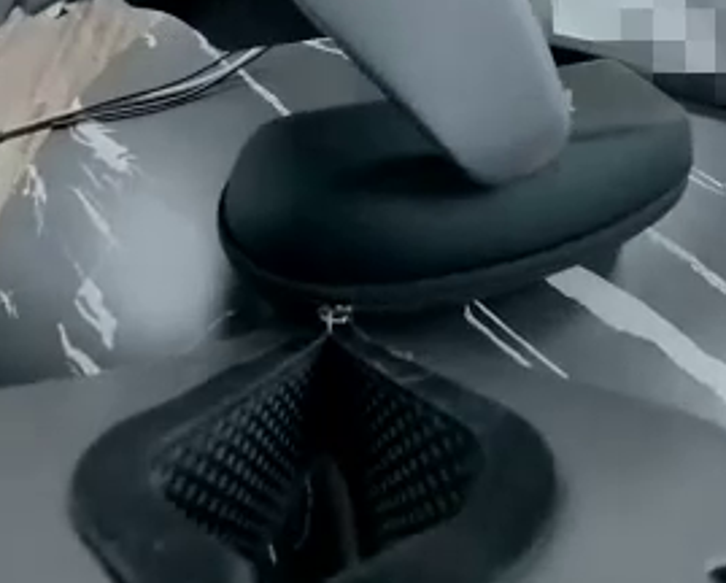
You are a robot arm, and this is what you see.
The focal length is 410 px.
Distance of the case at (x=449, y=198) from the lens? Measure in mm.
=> 88 millimeters
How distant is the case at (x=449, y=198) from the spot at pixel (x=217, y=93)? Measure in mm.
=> 158 millimeters
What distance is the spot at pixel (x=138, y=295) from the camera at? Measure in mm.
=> 141 millimeters
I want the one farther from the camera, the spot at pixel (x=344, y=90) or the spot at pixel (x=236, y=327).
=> the spot at pixel (x=344, y=90)
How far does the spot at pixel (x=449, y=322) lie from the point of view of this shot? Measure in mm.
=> 137 millimeters
